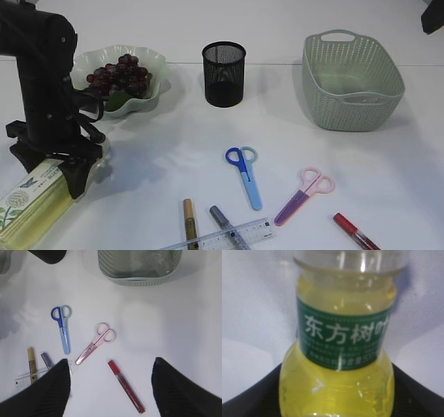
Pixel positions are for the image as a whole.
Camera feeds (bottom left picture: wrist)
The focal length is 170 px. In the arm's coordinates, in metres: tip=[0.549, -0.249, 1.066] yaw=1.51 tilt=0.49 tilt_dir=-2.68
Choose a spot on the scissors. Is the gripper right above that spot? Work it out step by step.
Scissors: pixel (95, 344)
Spot straight below the gripper: (138, 336)
Offset right in the image ≈ -0.101 m
Offset up in the image ≈ -0.019 m
Image right, in the arm's axes = (cos(yaw), sin(yaw)) = (cos(1.51), sin(1.51)) = (0.061, 0.998)
Image up, in the arm's axes = (-sin(yaw), cos(yaw)) = (-0.998, 0.061)
Move = offset right · image right + offset up · image up = -0.101 · (0.061, 0.998) + (-0.019) · (-0.998, 0.061) = (0.013, -0.102) m
Target = tip + move = (0.549, -0.249) + (0.013, -0.102) = (0.562, -0.351) m
Length of the move = √(0.013² + (-0.102)²) = 0.103 m
Lined up (within 0.02 m)? 0.103 ≥ 0.02, so no
